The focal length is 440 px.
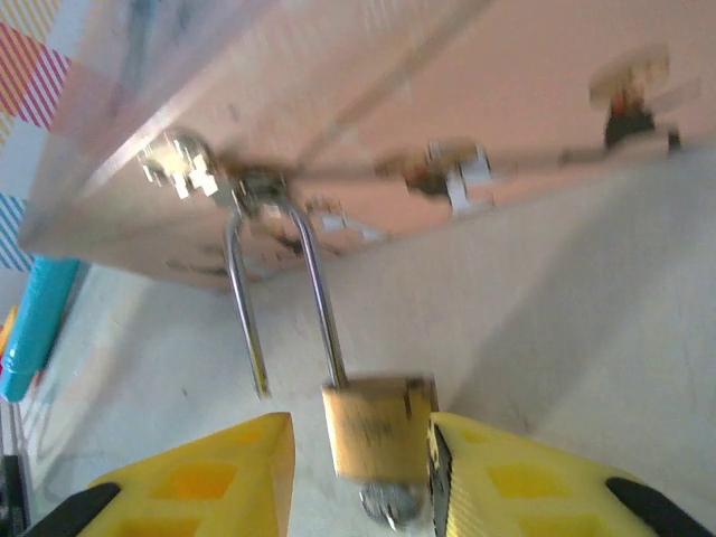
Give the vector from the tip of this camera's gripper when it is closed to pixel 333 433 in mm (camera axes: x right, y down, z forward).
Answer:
(-7, 9, 26)

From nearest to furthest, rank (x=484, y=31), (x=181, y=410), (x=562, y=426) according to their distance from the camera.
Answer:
(x=484, y=31) < (x=562, y=426) < (x=181, y=410)

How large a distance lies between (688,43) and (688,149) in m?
0.034

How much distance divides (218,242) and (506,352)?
102 mm

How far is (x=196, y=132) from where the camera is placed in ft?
0.311

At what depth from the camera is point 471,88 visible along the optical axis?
8.3cm

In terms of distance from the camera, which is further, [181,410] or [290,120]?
[181,410]

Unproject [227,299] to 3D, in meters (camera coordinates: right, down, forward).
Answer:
(-0.061, 0.014, 0.216)

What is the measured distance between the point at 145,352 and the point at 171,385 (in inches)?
1.74

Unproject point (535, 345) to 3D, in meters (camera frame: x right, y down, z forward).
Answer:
(0.046, 0.019, 0.110)

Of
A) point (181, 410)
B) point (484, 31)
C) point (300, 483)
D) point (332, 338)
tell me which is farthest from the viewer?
point (181, 410)

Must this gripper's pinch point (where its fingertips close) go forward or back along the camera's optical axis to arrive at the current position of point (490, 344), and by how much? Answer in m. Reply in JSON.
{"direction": "forward", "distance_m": 0.025}

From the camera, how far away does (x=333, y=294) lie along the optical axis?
16.5 cm

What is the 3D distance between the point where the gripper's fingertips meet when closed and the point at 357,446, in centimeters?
2.4

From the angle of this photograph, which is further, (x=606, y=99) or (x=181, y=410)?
(x=181, y=410)

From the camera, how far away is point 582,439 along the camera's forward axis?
97mm

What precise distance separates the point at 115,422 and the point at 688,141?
0.305m

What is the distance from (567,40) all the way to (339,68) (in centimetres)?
3.9

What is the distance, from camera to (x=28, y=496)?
1.123 ft

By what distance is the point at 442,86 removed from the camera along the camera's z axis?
0.083 m

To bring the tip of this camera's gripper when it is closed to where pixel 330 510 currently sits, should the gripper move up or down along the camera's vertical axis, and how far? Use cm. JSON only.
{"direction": "down", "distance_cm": 4.2}

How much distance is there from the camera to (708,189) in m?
0.094

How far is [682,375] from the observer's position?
8.8 centimetres

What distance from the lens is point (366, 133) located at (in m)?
0.095

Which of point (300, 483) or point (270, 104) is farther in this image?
point (300, 483)

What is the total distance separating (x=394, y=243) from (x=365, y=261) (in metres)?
0.013

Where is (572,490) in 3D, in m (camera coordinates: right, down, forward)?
(0.031, 0.031, 0.062)
